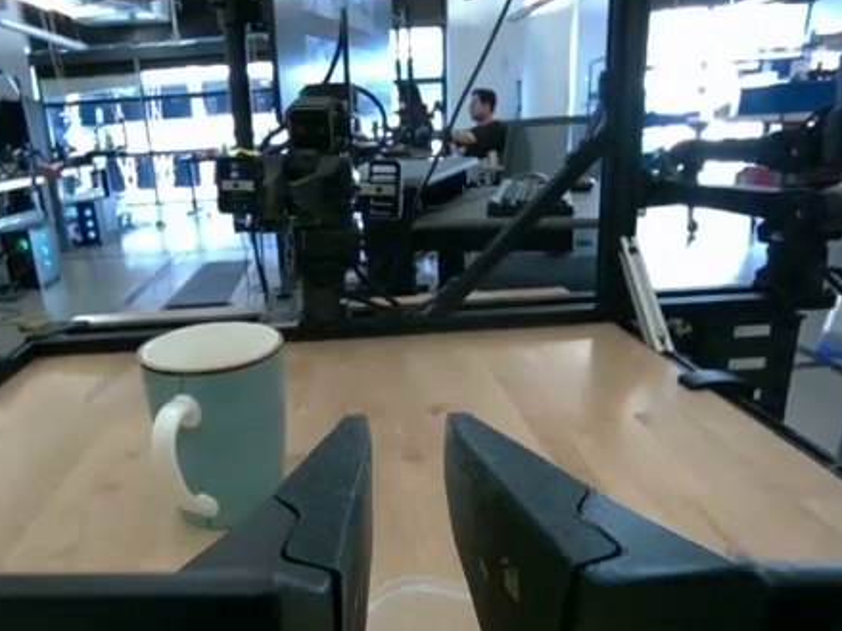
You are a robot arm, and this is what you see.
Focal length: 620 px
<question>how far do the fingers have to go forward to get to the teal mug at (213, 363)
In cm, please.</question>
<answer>24.8</answer>
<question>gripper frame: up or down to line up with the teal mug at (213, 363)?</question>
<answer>down</answer>
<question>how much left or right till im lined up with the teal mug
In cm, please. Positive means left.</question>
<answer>9.0</answer>
